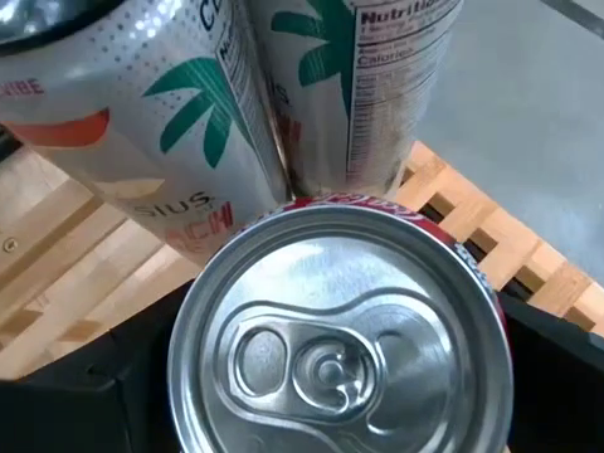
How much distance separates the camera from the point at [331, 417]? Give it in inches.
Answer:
2.6in
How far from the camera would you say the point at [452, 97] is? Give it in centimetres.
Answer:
138.3cm
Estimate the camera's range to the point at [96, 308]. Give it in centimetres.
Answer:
20.6cm
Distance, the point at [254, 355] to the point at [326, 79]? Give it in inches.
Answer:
2.6in
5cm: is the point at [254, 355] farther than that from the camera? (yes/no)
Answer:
yes
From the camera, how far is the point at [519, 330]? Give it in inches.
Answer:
3.1in
